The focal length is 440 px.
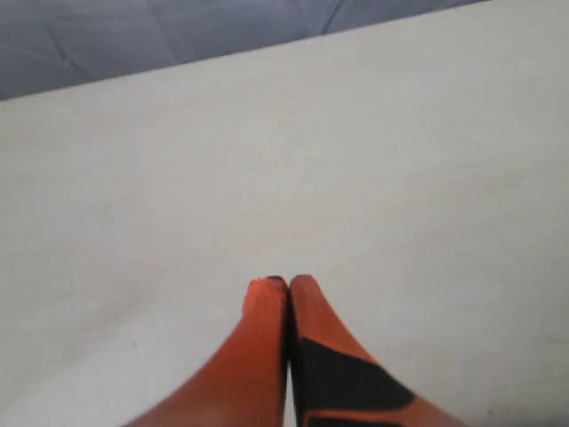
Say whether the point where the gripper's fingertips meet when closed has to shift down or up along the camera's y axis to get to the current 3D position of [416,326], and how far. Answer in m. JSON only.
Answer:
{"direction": "down", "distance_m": 0.051}

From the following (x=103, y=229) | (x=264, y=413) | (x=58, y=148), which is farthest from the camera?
(x=58, y=148)

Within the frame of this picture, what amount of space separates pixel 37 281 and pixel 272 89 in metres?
0.22

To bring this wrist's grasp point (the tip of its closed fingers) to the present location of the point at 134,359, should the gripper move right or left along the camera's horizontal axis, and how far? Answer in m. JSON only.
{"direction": "left", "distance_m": 0.097}

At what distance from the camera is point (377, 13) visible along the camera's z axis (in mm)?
443

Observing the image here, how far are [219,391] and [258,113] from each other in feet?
0.97

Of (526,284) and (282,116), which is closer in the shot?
(526,284)

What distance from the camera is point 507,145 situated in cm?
31.6

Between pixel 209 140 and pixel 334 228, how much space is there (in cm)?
12.0

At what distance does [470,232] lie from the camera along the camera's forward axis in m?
0.29

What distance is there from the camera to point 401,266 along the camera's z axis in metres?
0.29

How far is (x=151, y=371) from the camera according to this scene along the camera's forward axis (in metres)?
0.28

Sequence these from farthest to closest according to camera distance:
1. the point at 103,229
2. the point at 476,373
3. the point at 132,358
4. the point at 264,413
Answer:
the point at 103,229 > the point at 132,358 > the point at 476,373 > the point at 264,413

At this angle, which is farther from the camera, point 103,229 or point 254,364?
point 103,229

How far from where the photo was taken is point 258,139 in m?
0.34

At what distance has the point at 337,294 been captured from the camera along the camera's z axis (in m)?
0.29

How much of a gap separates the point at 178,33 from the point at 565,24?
13.55 inches

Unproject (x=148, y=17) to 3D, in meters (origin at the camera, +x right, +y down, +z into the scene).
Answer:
(-0.128, -0.168, 0.420)

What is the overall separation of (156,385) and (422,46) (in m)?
0.32

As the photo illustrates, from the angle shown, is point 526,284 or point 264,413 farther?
point 526,284

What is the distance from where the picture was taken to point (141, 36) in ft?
1.44

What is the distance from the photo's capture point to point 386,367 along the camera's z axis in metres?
0.27

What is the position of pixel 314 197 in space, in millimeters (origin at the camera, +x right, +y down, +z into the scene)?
(22, 3, 314)

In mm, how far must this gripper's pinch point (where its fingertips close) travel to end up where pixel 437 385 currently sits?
186

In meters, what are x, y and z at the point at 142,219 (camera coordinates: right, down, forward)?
(-0.103, 0.019, 0.320)

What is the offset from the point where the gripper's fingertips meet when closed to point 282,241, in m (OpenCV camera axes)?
(-0.002, 0.001, 0.184)
